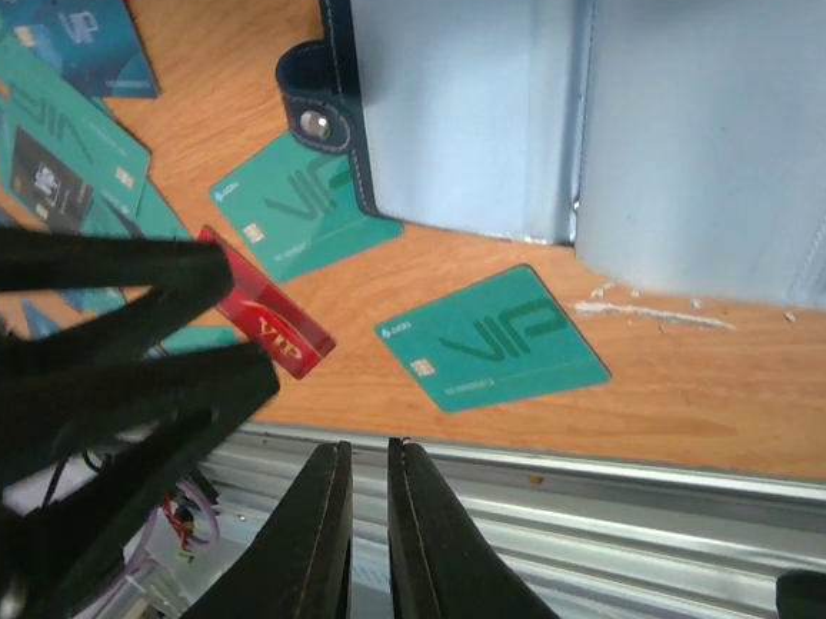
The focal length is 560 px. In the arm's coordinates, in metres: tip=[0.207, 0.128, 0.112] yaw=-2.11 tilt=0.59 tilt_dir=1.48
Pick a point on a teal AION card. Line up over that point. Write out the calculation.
Teal AION card: pixel (492, 343)
Spot straight below the gripper: (548, 203)
Gap right in the image ≈ -0.010 m
Gap up in the image ≈ -0.073 m
Image right, in the arm's axes = (cos(yaw), sin(yaw)) = (cos(-2.11), sin(-2.11)) = (-0.513, -0.858)
Image up, in the arm's axes = (-sin(yaw), cos(yaw)) = (0.858, -0.513)
Move = gap right × image right + gap up × image up = -0.010 × (-0.513, -0.858) + (-0.073) × (0.858, -0.513) = (-0.058, 0.046) m
Goal = tip + move = (0.207, 0.128) + (-0.058, 0.046) = (0.149, 0.174) m
Distance to move = √((-0.058)² + 0.046²) = 0.074 m
Lined up before moving (within 0.02 m)? 0.074 ≥ 0.02, so no
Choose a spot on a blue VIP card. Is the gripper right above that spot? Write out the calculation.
Blue VIP card: pixel (63, 7)
Spot straight below the gripper: (548, 203)
Gap right in the image ≈ -0.204 m
Gap up in the image ≈ 0.026 m
Image right, in the arm's axes = (cos(yaw), sin(yaw)) = (cos(-2.11), sin(-2.11)) = (-0.513, -0.858)
Image up, in the arm's axes = (-sin(yaw), cos(yaw)) = (0.858, -0.513)
Move = gap right × image right + gap up × image up = -0.204 × (-0.513, -0.858) + 0.026 × (0.858, -0.513) = (0.127, 0.162) m
Goal = tip + move = (0.207, 0.128) + (0.127, 0.162) = (0.334, 0.290) m
Distance to move = √(0.127² + 0.162²) = 0.206 m
Lined up (within 0.02 m)? 0.206 ≥ 0.02, so no
